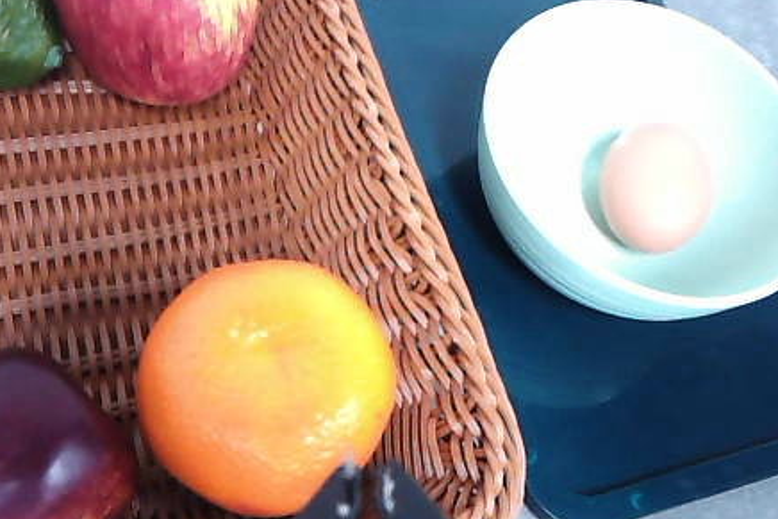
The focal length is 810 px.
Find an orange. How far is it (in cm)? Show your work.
Location: (268, 373)
Endpoints: (159, 457), (369, 308)
Apparent span = √((369 − 159)² + (457 − 308)²) = 257 px
Actual span ≈ 7.5 cm
Distance from the camera = focal length × actual span / apparent span = 810 × 7.5 / 257 = 23.6 cm
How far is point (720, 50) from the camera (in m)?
0.346
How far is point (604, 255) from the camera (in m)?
0.349
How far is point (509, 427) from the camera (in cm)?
24.3
